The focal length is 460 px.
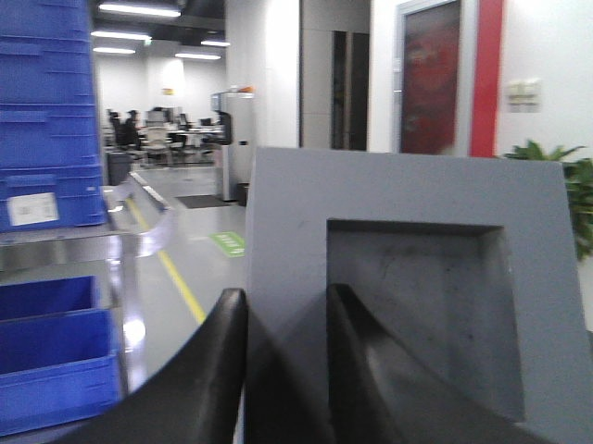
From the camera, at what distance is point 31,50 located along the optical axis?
107.7 centimetres

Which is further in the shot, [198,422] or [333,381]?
[333,381]

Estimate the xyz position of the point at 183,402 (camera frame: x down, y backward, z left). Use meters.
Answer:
(0.030, -0.069, 0.016)

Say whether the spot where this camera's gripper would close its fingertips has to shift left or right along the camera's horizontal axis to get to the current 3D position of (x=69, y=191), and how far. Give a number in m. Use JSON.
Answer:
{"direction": "left", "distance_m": 0.533}

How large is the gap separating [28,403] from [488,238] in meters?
1.271

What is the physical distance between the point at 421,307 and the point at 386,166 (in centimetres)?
4.2

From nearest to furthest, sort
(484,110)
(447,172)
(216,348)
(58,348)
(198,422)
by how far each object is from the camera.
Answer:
(198,422)
(216,348)
(447,172)
(58,348)
(484,110)

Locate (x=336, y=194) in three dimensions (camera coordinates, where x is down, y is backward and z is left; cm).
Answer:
(-0.2, -12.7, -1.3)

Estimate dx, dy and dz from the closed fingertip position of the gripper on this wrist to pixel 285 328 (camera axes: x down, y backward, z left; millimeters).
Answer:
(2, 5, 1)

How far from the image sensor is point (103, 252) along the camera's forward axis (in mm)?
1000

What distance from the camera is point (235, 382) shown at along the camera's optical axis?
9.7 cm

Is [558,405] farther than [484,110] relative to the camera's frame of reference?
No

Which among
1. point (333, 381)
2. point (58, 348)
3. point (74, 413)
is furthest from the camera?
point (58, 348)

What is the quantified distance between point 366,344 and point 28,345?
60.50 inches

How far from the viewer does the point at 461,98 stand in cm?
272.7

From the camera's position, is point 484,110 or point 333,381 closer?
point 333,381

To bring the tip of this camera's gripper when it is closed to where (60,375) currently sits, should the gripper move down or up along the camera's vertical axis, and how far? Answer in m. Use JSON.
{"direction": "down", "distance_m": 0.387}

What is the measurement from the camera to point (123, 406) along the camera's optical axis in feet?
0.225

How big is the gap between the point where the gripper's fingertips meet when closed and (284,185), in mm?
35

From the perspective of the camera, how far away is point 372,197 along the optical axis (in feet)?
0.424

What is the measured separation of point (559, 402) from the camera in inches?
4.94

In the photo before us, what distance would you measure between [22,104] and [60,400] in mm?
718

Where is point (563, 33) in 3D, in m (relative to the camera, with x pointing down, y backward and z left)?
(-0.859, -2.355, -1.389)

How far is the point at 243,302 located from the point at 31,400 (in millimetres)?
1245

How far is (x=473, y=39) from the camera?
8.635ft

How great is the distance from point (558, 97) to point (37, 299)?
2562mm

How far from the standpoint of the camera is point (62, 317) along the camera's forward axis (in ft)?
4.499
